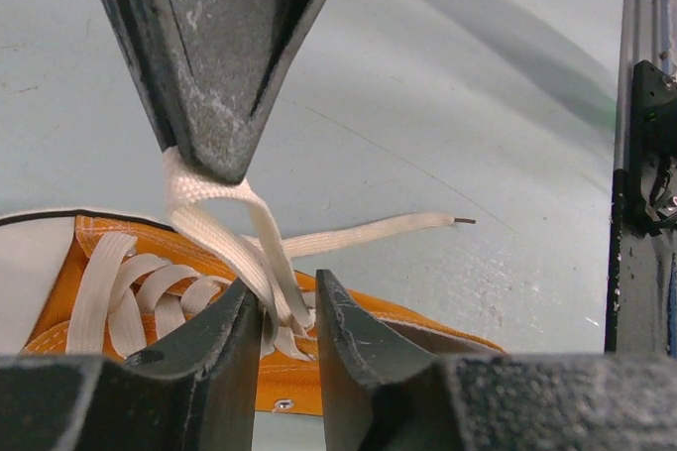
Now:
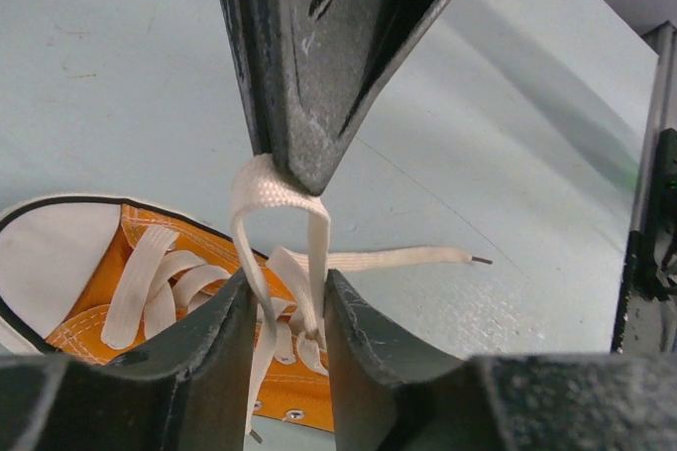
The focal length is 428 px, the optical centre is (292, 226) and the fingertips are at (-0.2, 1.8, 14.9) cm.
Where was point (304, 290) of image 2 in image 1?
[270, 276]
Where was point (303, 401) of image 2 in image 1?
[291, 390]
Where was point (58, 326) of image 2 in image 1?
[22, 350]
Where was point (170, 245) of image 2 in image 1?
[129, 250]
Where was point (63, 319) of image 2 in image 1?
[26, 342]
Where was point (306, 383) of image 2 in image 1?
[290, 371]
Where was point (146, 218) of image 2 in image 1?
[103, 226]
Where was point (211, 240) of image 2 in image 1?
[175, 239]
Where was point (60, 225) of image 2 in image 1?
[10, 246]
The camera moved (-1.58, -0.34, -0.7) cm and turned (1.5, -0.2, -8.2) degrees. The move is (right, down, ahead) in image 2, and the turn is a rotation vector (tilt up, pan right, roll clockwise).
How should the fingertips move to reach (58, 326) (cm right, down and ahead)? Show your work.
Same point in image 1: (22, 350)
Lens distortion: small
With the camera's turn undone = (22, 350) rotated by (-1.5, 0.2, 8.2) degrees = (6, 322)
Disparity in x = 6 - 58 = -52 px
Pixels from centre = 6 - 292 = -286 px
Depth = (focal length × move right - pixels from centre × move ahead) / disparity = (428 × (-1.58) - (-286) × (-0.7)) / (-52) = (-676.24 - 200.2) / (-52) = -876.44 / (-52) = 16.9 cm
Right of the camera = (x - centre x) × depth / focal length = (58 - 292) × 16.9 / 428 = -9.2 cm
Down from the camera = (y - centre y) × depth / focal length = (326 - 226) × 16.9 / 428 = 3.9 cm
Offset = (right, down, depth) - fingertips = (-9.2, 3.9, 16.9) - (-0.2, 1.8, 14.9) = (-9.0, 2.1, 2.0) cm
Is that point where the fingertips would close? no
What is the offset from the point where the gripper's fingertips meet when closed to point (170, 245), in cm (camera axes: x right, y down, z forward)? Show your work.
Same point in image 1: (129, 250)
Lens distortion: small
With the camera's turn undone = (129, 250) rotated by (-1.5, 0.2, 8.2) degrees = (128, 238)
Disparity in x = 128 - 170 = -42 px
Pixels from centre = 128 - 292 = -164 px
Depth = (focal length × move right - pixels from centre × move ahead) / disparity = (428 × (-1.58) - (-164) × (-0.7)) / (-42) = (-676.24 - 114.8) / (-42) = -791.04 / (-42) = 18.8 cm
Right of the camera = (x - centre x) × depth / focal length = (170 - 292) × 18.8 / 428 = -5.4 cm
Down from the camera = (y - centre y) × depth / focal length = (245 - 226) × 18.8 / 428 = 0.8 cm
Offset = (right, down, depth) - fingertips = (-5.4, 0.8, 18.8) - (-0.2, 1.8, 14.9) = (-5.2, -1.0, 3.9) cm
Is that point where the fingertips would close? no
